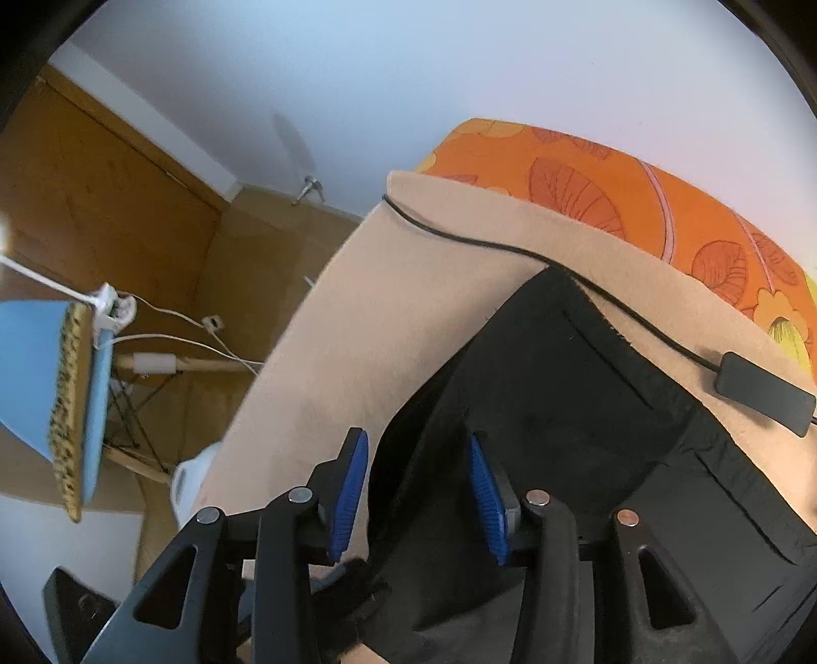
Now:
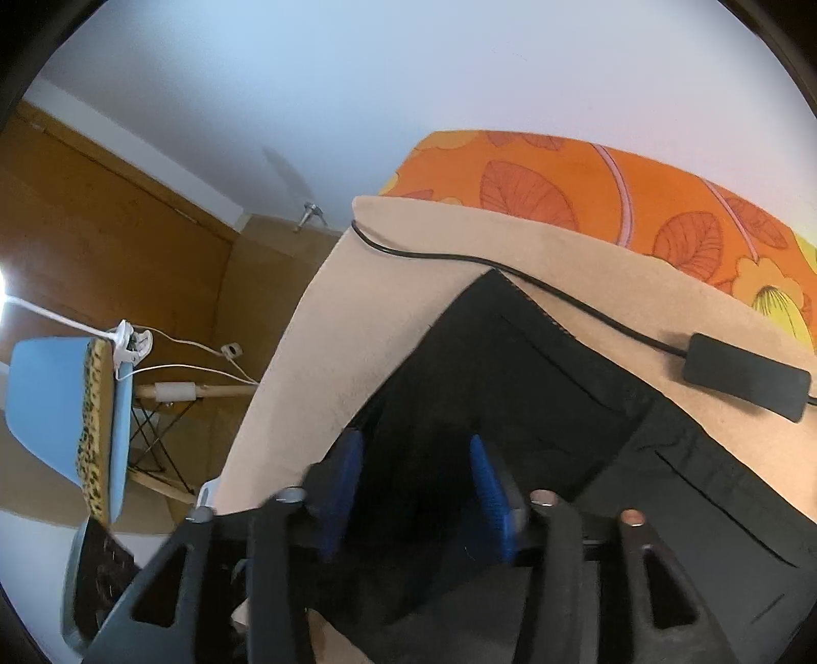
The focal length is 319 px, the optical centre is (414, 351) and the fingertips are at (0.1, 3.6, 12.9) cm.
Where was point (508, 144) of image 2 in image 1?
[555, 144]
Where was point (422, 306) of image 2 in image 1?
[473, 295]
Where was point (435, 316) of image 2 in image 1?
[493, 307]
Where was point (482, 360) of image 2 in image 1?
[543, 356]
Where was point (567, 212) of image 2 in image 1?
[616, 221]
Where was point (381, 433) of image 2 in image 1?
[433, 422]
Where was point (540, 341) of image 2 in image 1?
[597, 343]
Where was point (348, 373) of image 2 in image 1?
[385, 360]
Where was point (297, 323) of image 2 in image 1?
[316, 300]
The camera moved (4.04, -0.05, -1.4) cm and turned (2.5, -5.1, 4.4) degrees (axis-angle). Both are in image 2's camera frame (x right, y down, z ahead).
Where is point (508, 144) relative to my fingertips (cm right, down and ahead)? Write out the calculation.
Match in image 1: (555, 144)
Lens distortion: too large to triangulate
Depth ~ 20.1 cm
Right of the camera ~ 7.3 cm
Down from the camera ~ -16.0 cm
From the fingertips = (right, down, depth) - fingertips = (7.3, -16.0, 20.1) - (0.1, 3.6, 12.9) = (7.2, -19.6, 7.2) cm
Is that point where the fingertips would close? no
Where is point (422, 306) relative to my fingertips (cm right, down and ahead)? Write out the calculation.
Match in image 1: (473, 295)
Lens distortion: small
Without the rotation = (473, 295) rotated by (-2.5, 5.1, -4.4) degrees = (498, 303)
Disparity in x = 498 - 422 = 76 px
Pixels from centre = 498 - 414 = 84 px
Depth = (focal length * move right - pixels from centre * move ahead) / disparity = (319 * 4.04 - 84 * (-1.4)) / 76 = (1288.76 - (-117.6)) / 76 = 1406.36 / 76 = 18.5 cm
Right of the camera = (x - centre x) * depth / focal length = (422 - 414) * 18.5 / 319 = 0.5 cm
Down from the camera = (y - centre y) * depth / focal length = (306 - 351) * 18.5 / 319 = -2.6 cm
From the fingertips = (right, down, depth) - fingertips = (0.5, -2.6, 18.5) - (0.1, 3.6, 12.9) = (0.4, -6.2, 5.6) cm
Is that point where the fingertips would close? no
